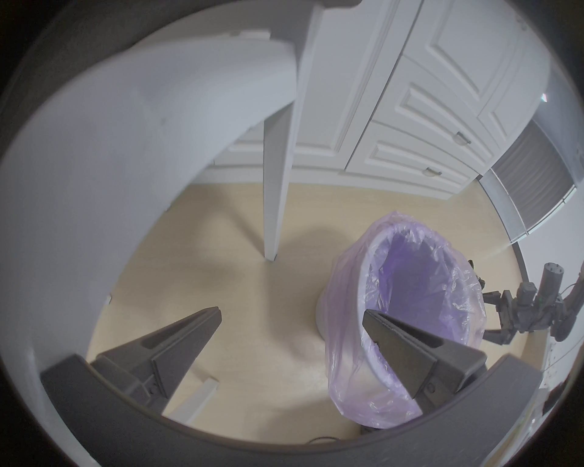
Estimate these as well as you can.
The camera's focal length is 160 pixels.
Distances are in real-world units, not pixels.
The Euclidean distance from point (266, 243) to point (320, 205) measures 262 mm.
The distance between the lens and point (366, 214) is 521 mm.
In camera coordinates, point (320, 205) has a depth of 505 mm.
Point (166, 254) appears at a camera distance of 353 mm.
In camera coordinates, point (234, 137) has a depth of 55 mm.
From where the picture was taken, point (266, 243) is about 317 mm away.
